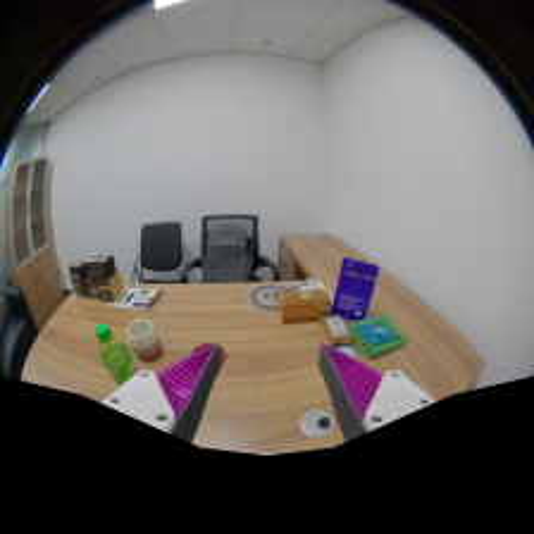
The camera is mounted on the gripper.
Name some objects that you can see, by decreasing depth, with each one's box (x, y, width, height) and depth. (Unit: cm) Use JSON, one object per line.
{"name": "black office chair", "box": [131, 222, 53, 62], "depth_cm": 147.6}
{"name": "black office chair", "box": [181, 215, 98, 69], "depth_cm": 134.6}
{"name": "wooden cabinet", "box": [279, 236, 31, 45], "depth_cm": 129.2}
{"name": "brown cardboard box", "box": [86, 272, 38, 31], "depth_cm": 59.8}
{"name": "green wipes package", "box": [331, 257, 48, 65], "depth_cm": 59.8}
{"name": "brown cardboard box", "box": [279, 291, 52, 33], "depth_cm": 58.8}
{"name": "black box", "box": [83, 255, 34, 24], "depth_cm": 55.7}
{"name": "green wipes package", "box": [355, 322, 43, 24], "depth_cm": 50.0}
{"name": "ceramic cup", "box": [126, 319, 36, 43], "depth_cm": 39.5}
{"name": "green plastic bottle", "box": [95, 324, 43, 62], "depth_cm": 24.3}

